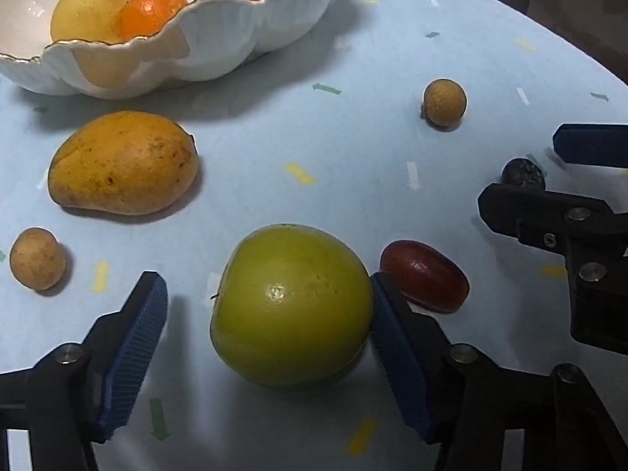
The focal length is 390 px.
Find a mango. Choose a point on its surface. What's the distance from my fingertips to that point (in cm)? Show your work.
Where the fingertips would meet: pixel (264, 281), depth ≈ 13.1 cm
Mango: pixel (122, 164), depth ≈ 14.5 cm
Forward = object depth − fingertip depth = 14.5 − 13.1 = 1.4 cm
Right of the fingertips ≈ -5.5 cm
Down from the fingertips ≈ -4.1 cm
Total distance = √(forward² + right² + down²) = √(1.4² + (-5.5)² + (-4.1)²) = 7.0 cm
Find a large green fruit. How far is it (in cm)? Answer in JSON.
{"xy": [292, 306], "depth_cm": 9.0}
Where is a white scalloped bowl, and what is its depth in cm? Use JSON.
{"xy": [270, 28], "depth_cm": 17.6}
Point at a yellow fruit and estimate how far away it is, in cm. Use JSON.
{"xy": [87, 12], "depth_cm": 20.4}
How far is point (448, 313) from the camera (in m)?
0.12
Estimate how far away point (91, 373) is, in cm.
6.9
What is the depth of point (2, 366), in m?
0.12
